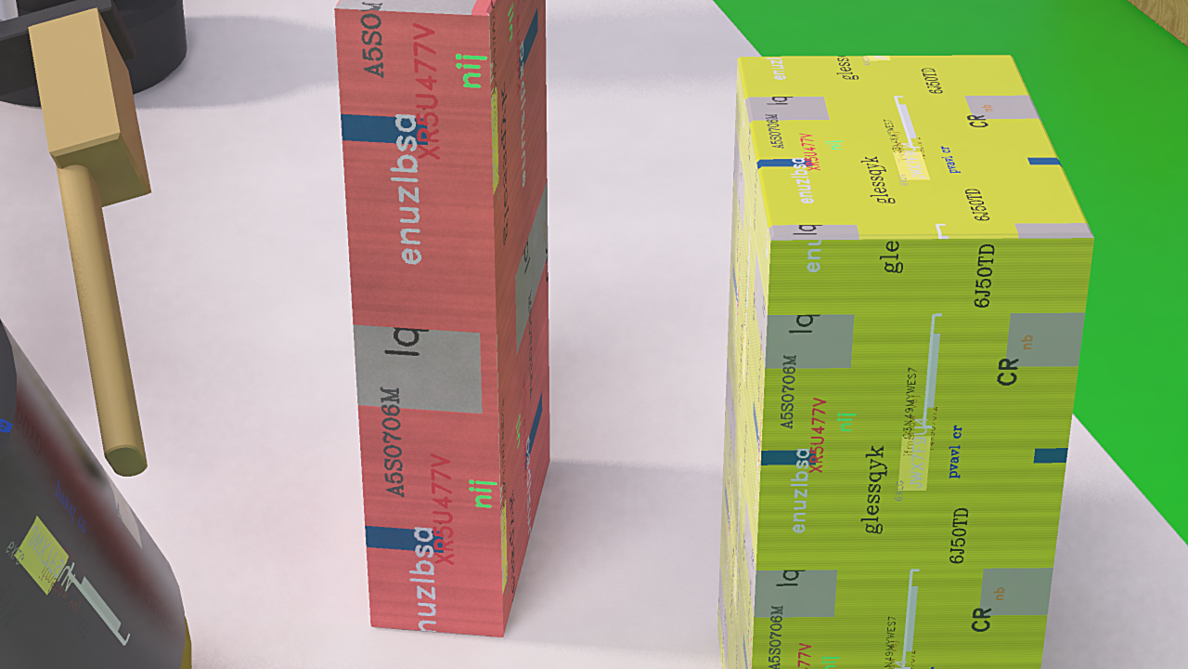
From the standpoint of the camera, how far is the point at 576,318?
78.4cm

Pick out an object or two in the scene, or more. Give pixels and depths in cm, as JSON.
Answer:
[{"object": "box", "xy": [447, 298], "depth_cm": 57.6}]

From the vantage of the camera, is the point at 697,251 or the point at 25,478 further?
the point at 697,251

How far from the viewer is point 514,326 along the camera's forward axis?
610mm

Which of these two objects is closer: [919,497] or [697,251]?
[919,497]

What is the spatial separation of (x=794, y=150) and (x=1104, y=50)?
89.32 inches

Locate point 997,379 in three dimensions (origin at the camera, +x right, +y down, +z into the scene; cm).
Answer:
(8.6, 1.0, 48.2)

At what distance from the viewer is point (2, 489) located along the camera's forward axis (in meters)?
0.444

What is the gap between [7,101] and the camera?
939 mm

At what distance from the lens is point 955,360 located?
1.573 feet

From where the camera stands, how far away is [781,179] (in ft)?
1.598

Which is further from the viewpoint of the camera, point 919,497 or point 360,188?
point 360,188

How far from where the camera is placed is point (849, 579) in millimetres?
507

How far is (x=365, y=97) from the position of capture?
55.1 cm

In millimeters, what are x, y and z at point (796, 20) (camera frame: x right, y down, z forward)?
(246, -380, 2759)

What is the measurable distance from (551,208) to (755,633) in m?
0.366

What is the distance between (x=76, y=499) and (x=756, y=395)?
14.8 cm

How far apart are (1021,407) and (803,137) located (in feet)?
0.253
